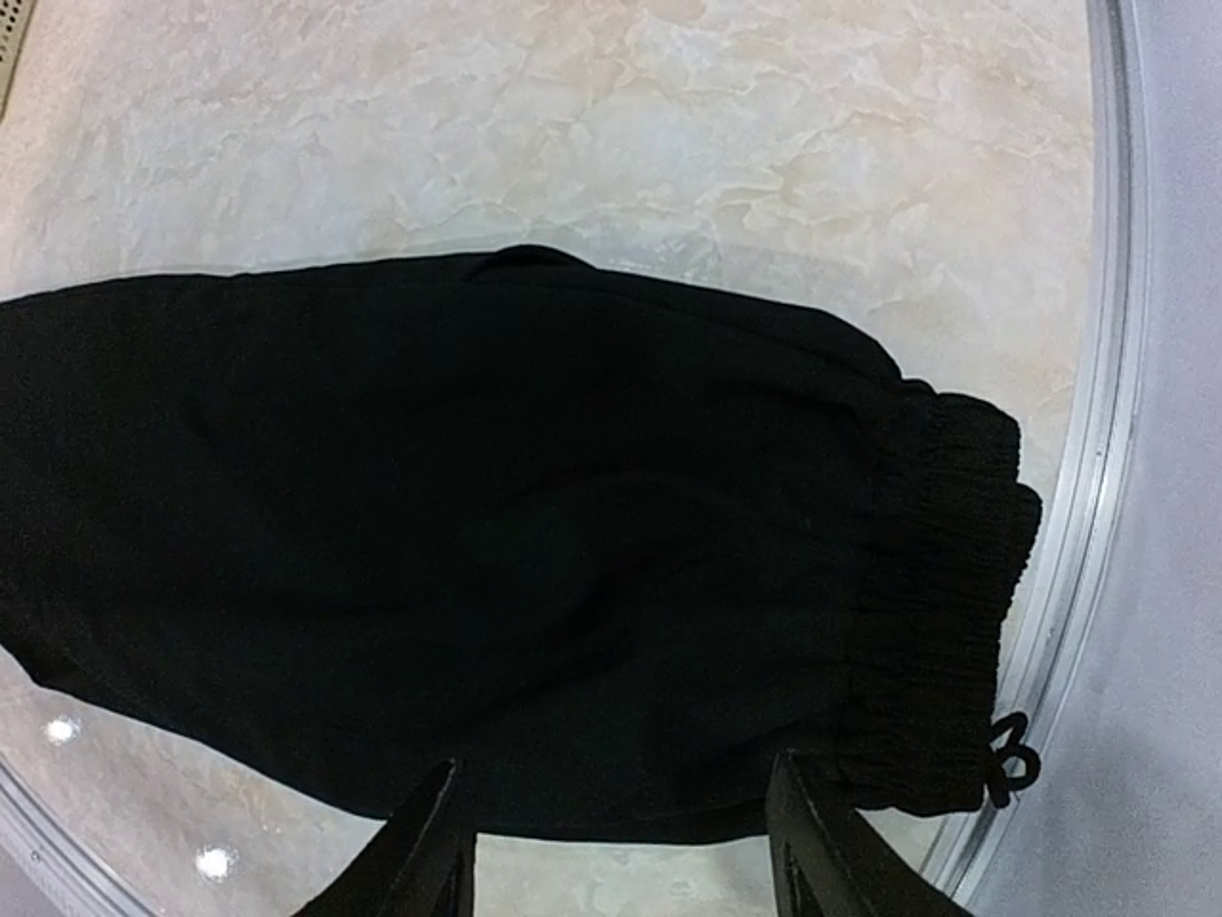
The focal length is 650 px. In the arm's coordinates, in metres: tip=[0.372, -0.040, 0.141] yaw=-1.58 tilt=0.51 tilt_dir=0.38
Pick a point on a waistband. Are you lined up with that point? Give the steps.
Waistband: at (955, 574)
Where the gripper would land: (688, 642)
Offset right in the picture ~ 0.082 m
Offset up in the picture ~ 0.018 m
Picture right, in the arm's axes = (cos(yaw), sin(yaw)) = (cos(-1.58), sin(-1.58)) = (-0.009, -1.000)
Picture up, in the arm's axes = (-sin(yaw), cos(yaw)) = (1.000, -0.009)
Move = offset right * picture right + offset up * picture up = 0.082 * (-0.009, -1.000) + 0.018 * (1.000, -0.009) = (0.017, -0.082) m
New position = tip + move = (0.372, -0.040) + (0.017, -0.082) = (0.389, -0.122) m
Distance to move = sqrt(0.017**2 + (-0.082)**2) = 0.084 m
Lined up (within 0.02 m)? 0.084 >= 0.02, so no
